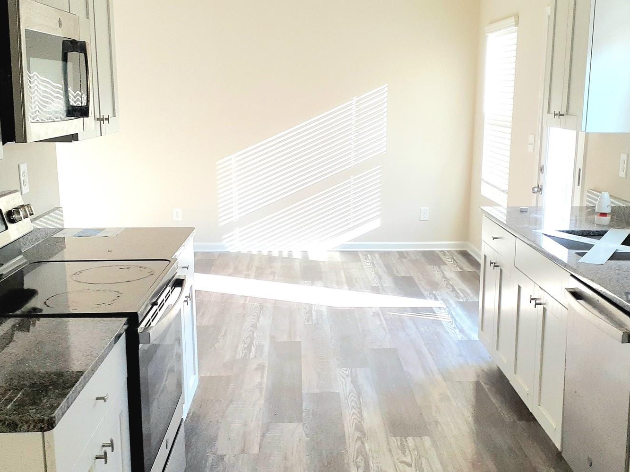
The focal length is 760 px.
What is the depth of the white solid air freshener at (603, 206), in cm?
385.0
